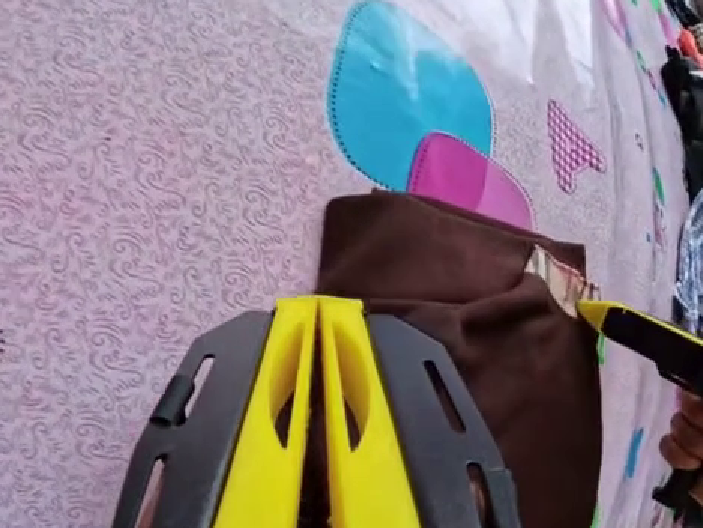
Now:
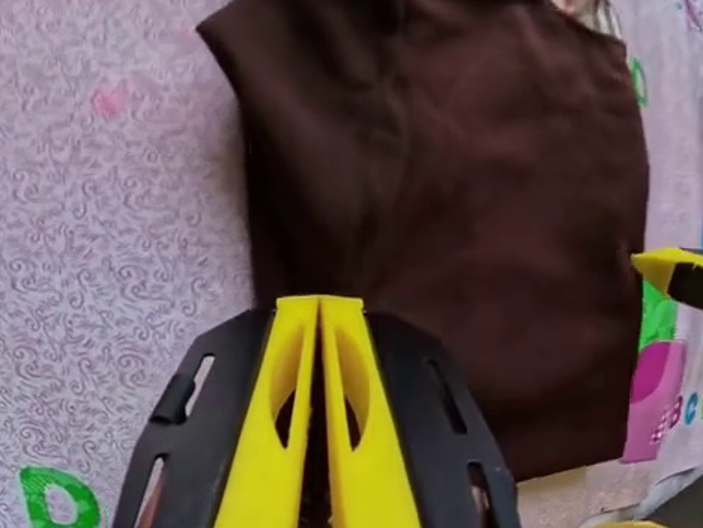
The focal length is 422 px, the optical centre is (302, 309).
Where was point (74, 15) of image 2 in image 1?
[130, 350]
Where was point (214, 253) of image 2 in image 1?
out of view
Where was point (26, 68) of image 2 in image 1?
[77, 406]
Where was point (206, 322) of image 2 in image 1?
out of view
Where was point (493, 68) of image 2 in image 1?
[495, 389]
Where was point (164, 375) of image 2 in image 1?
out of view
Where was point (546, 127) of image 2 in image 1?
[524, 426]
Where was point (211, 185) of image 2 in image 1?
hidden
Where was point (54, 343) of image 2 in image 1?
out of view
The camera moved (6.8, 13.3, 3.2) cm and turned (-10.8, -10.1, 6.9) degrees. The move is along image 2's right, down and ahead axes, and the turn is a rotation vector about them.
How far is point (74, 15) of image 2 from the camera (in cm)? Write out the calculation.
Same point in image 1: (130, 350)
Lens distortion: too large to triangulate
Estimated depth ≈ 15.8 cm
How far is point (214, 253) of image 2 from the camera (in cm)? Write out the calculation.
Same point in image 1: out of view, so can't triangulate
Estimated depth ≈ 19.7 cm
